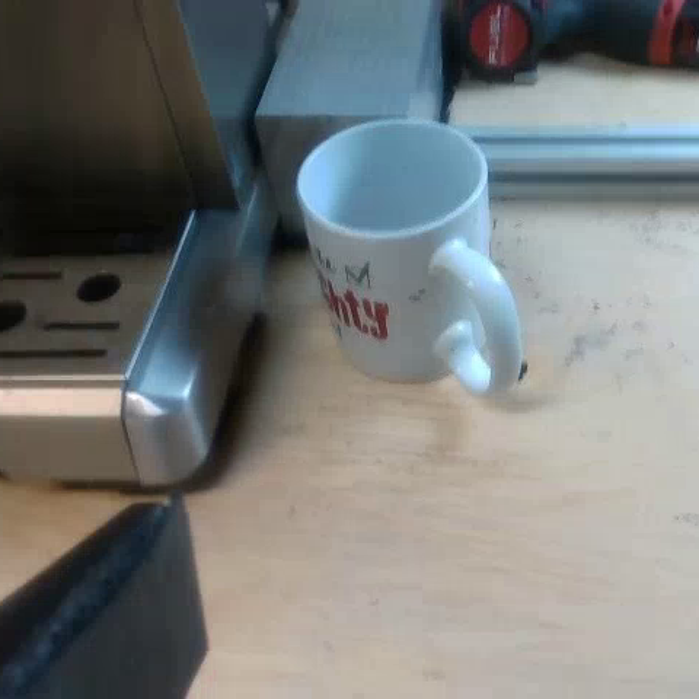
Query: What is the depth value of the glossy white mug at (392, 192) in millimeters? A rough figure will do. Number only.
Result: 429
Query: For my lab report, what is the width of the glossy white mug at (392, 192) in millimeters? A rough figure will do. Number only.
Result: 75
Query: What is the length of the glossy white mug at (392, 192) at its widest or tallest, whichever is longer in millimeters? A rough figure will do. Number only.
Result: 121
